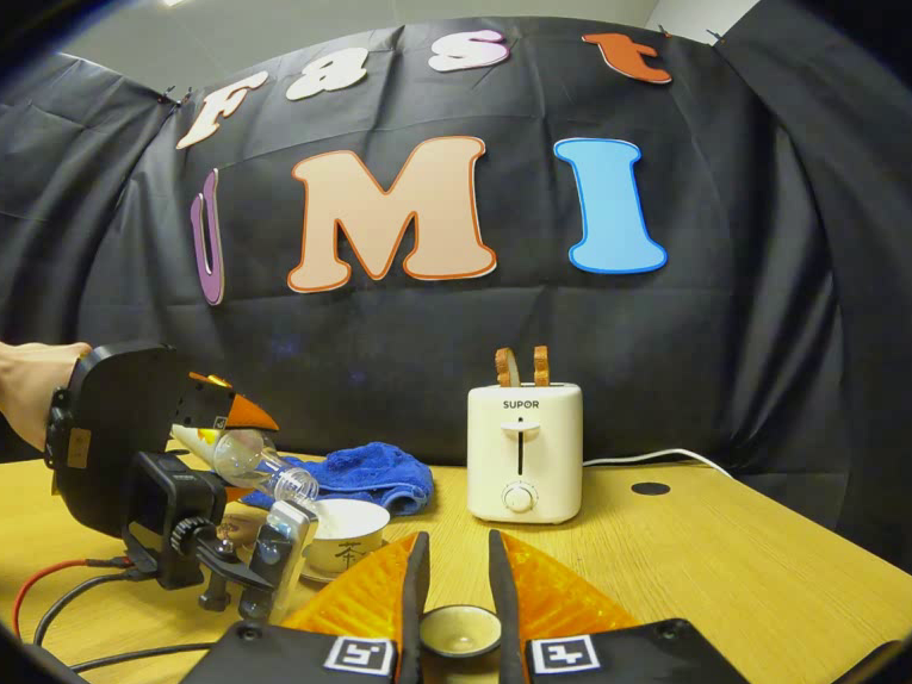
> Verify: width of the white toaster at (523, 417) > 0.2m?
no
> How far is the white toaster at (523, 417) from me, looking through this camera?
15.0in
